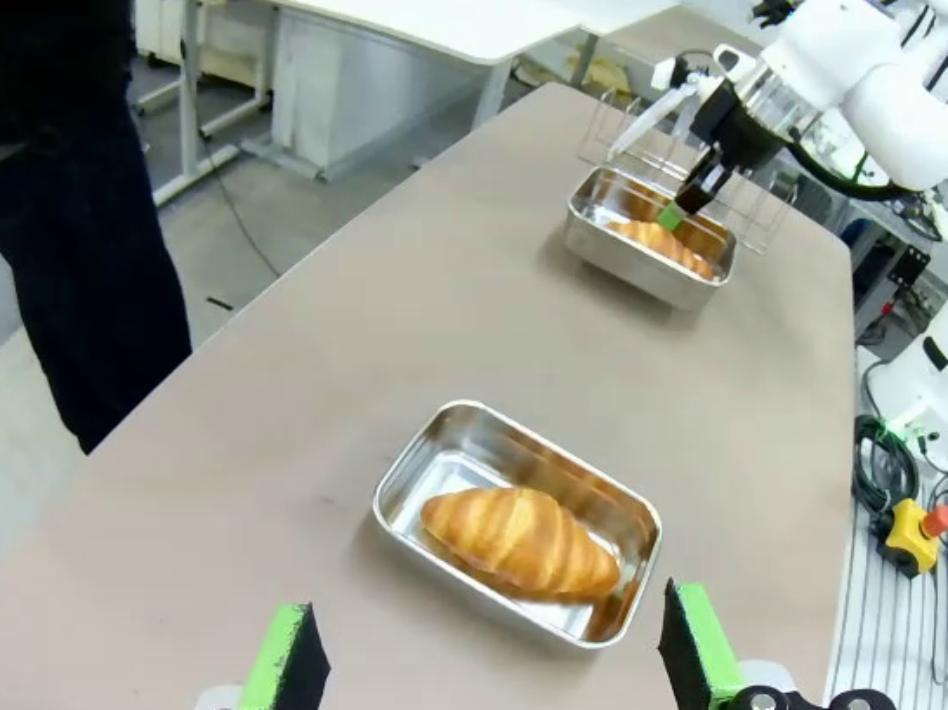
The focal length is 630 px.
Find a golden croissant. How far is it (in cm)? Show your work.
Pixel: (514, 535)
Endpoints: (434, 498), (616, 579)
Apparent size = sqrt((616 - 434)^2 + (579 - 498)^2) = 199 px
Real size ≈ 14.4 cm
Distance = focal length * real size / apparent size = 630 * 14.4 / 199 = 45.6 cm
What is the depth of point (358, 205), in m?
2.12
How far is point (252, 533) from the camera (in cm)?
41.7
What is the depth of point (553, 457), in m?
0.46
